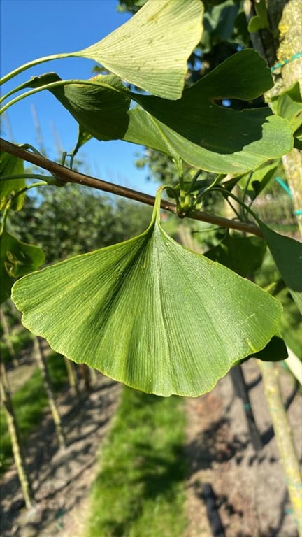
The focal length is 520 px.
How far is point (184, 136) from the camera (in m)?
0.152
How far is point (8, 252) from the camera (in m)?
0.176
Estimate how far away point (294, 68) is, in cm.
17.6
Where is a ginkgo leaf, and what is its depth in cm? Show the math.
Pixel: (148, 312)
Edge pixels: (12, 296), (276, 329)
Apparent size = √((276 − 12)² + (329 − 296)²) = 266 px
Actual size ≈ 7.8 cm
Distance from the camera = focal length × actual size ÷ apparent size = 520 × 7.8 ÷ 266 = 15.2 cm
